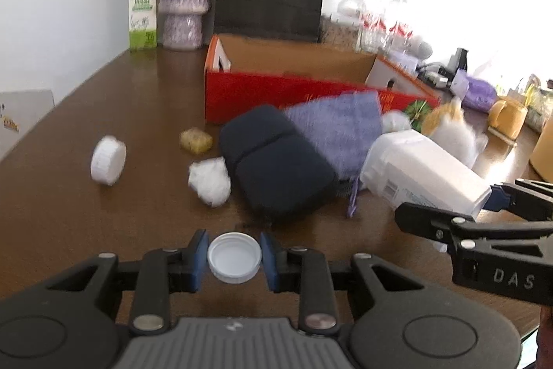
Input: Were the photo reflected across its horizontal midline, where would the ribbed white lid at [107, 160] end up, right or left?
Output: Left
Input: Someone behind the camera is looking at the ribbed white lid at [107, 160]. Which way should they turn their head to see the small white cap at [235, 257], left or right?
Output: Right
